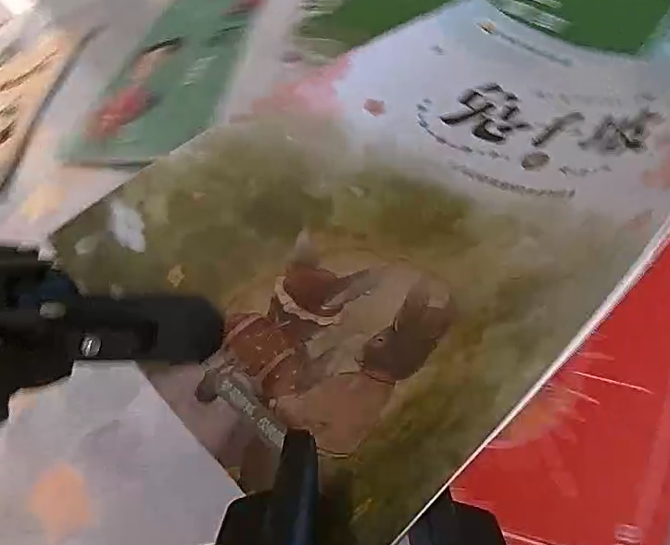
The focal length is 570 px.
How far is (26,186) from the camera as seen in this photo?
0.462m

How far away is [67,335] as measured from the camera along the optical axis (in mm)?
130

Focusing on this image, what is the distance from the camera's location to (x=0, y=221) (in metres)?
0.457

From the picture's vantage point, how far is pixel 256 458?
0.134 meters

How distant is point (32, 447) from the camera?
30.8 cm

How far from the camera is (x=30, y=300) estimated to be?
0.133 metres

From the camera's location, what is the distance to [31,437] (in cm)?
31.2
